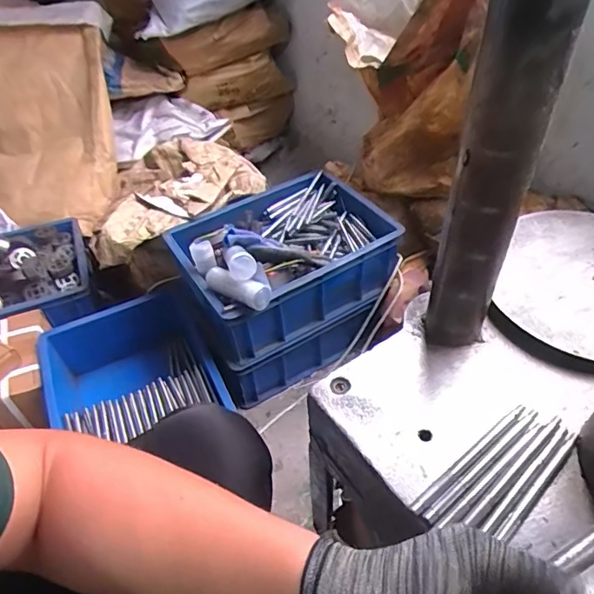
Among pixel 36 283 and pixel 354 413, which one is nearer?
pixel 354 413

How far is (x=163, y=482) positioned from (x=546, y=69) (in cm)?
39.8

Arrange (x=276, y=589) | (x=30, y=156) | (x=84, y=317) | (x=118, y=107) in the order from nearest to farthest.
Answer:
(x=276, y=589) < (x=84, y=317) < (x=30, y=156) < (x=118, y=107)

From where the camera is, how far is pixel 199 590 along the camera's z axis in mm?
329

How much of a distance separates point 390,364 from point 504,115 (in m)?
0.28

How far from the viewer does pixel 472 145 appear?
39.6cm

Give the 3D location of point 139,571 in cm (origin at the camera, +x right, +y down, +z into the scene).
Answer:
(-10.6, 18.5, 32.8)

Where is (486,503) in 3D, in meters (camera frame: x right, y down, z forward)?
(0.165, 0.180, 0.417)

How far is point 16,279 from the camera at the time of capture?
110.7 centimetres

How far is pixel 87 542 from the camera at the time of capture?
12.75 inches

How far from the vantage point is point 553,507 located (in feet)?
1.38

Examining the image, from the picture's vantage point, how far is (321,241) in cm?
104.7

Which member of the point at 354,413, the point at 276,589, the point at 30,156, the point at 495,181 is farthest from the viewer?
the point at 30,156

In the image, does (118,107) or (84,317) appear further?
(118,107)

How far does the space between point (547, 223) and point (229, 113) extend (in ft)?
3.79

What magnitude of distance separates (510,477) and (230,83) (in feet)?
4.46

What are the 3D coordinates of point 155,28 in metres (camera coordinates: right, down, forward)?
(-0.365, -0.692, 1.301)

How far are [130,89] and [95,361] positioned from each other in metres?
0.82

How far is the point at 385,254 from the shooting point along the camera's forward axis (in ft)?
3.26

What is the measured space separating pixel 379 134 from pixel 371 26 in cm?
22.2

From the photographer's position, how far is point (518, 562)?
270 mm

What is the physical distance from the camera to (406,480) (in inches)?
17.54

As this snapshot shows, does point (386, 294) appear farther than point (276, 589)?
Yes
